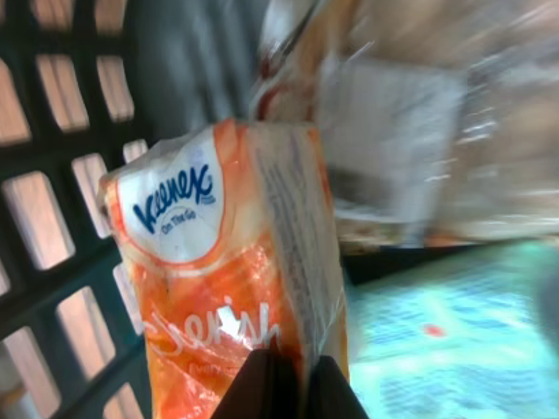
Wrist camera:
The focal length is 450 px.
depth check: pixel (494, 275) vs the orange Kleenex pack @ (226, 287), which is farther -> pixel (494, 275)
Which one is more in the foreground, pixel (383, 115) or pixel (234, 262)? -> pixel (234, 262)
Which is further into the scene, pixel (152, 26) or pixel (403, 48)? -> pixel (152, 26)
Distance of pixel (226, 113) from the lens? Give it in centimetres. -> 17.1 cm
Is pixel (279, 59) nearer than 6 cm to the camera or not? -> nope
Please determine how far apart the orange Kleenex pack @ (226, 287) and pixel (494, 275) are. Give it in centimetres. -> 9.2 cm
Could you tell me how far apart pixel (279, 59) and pixel (403, 48) really are? Give it in centimetres. -> 3.9 cm
